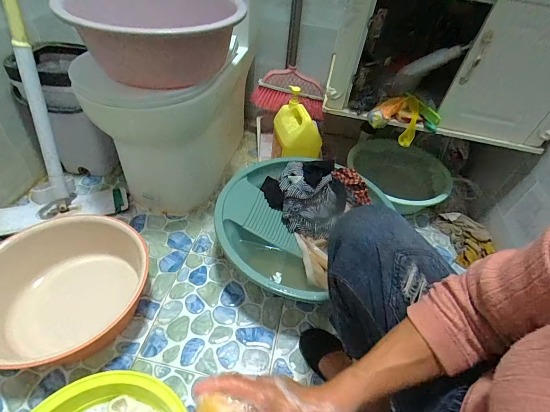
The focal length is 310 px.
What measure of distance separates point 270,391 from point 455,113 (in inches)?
33.88

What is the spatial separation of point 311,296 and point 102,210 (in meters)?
0.82

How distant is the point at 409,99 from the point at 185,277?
0.83 metres

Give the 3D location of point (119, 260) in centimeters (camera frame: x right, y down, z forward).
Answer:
(-42.8, 15.1, 84.3)

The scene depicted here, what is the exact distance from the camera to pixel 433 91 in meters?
0.99

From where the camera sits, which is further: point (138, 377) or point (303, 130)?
point (303, 130)

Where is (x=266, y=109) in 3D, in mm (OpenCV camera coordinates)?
(-37, -431, 1362)

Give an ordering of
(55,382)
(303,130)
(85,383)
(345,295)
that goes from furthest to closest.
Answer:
(303,130)
(55,382)
(85,383)
(345,295)

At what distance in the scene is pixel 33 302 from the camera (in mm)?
670

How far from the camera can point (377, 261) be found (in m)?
0.43

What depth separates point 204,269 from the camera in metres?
0.87

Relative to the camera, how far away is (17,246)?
70.1 cm

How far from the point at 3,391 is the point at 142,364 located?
25.9 centimetres

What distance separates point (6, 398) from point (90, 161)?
0.73 metres

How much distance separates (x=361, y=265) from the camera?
431 mm

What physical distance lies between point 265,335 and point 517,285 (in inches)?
22.77

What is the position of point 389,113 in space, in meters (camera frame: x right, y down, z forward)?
(0.321, -0.259, 0.856)

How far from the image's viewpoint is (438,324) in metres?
0.35

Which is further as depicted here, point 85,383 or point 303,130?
point 303,130

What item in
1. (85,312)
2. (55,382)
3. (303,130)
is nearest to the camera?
(55,382)

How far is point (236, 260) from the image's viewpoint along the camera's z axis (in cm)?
69.9

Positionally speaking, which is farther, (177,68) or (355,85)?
(355,85)

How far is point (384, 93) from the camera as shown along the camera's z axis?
928 mm
